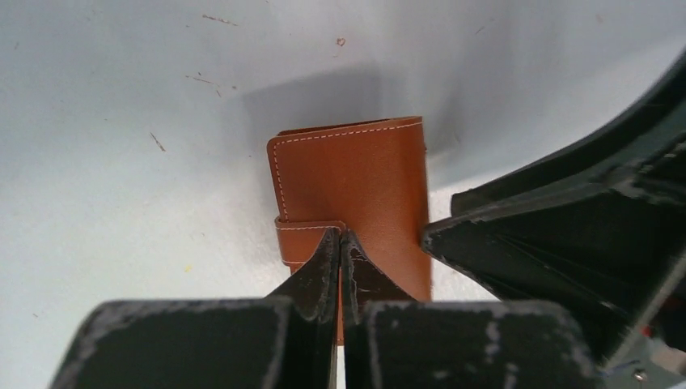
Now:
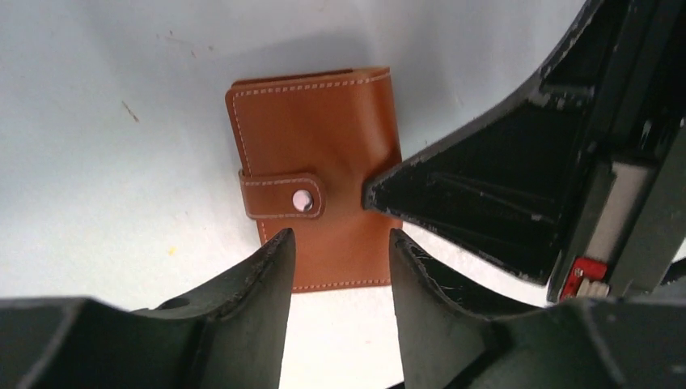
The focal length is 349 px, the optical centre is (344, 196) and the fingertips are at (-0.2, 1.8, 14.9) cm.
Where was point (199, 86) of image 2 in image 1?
[222, 122]
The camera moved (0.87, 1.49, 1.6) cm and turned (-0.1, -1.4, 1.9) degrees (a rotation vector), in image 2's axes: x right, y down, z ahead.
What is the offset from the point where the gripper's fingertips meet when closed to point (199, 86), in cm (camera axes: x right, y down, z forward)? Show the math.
Match in image 1: (222, 122)
Lens distortion: small
With the camera's turn undone = (222, 122) rotated by (0.1, 1.4, -1.9) degrees = (229, 126)
Disparity in y = 126 - 86 = 40 px
Pixels from centre = 126 - 196 = -70 px
Depth = (focal length * move down - pixels from centre * move ahead) / disparity = (349 * 1.49 - (-70) * 1.6) / 40 = (520.01 - (-112)) / 40 = 632.01 / 40 = 15.8 cm
Right of the camera = (x - centre x) * depth / focal length = (199 - 344) * 15.8 / 349 = -6.6 cm
Down from the camera = (y - centre y) * depth / focal length = (86 - 196) * 15.8 / 349 = -5.0 cm
Offset = (right, down, depth) - fingertips = (-6.6, -5.0, 15.8) - (-0.2, 1.8, 14.9) = (-6.4, -6.8, 0.9) cm
Between the fingers? no
